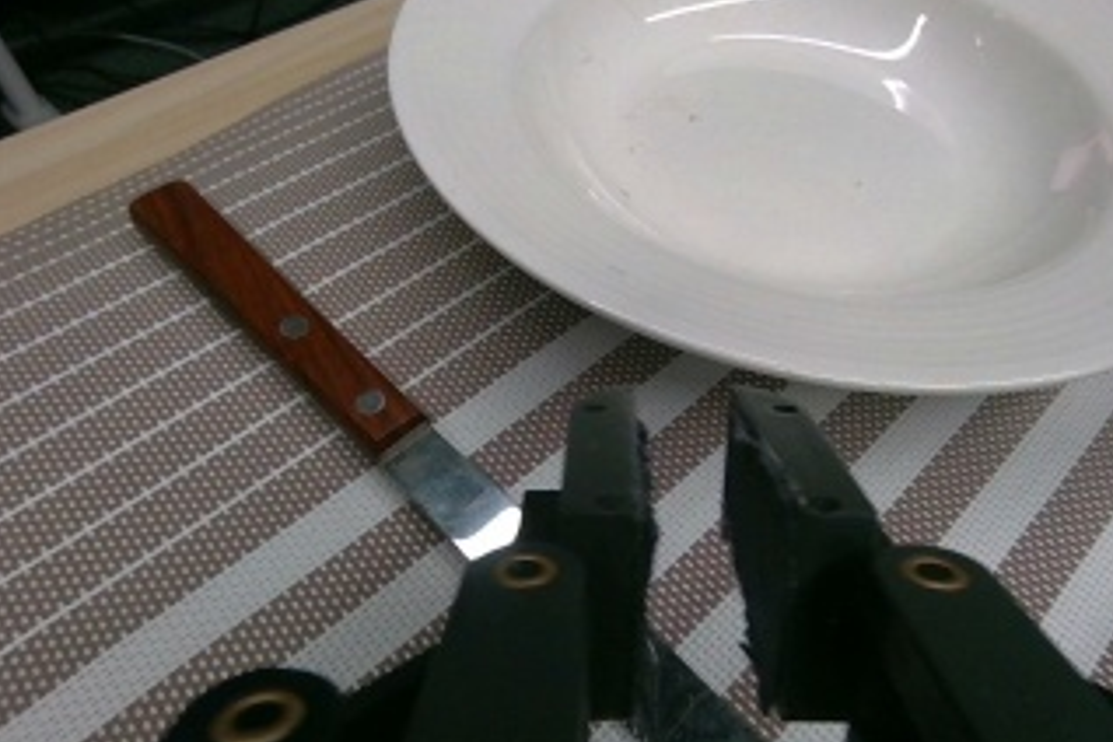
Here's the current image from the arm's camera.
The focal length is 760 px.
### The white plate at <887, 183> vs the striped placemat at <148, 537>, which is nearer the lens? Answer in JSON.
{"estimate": "striped placemat"}

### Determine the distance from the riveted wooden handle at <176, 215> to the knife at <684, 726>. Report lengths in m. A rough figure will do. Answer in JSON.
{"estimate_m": 0.16}

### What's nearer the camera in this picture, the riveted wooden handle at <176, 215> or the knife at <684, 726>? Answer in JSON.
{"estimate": "knife"}

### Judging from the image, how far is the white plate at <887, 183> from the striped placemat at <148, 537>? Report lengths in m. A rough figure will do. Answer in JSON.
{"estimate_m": 0.19}

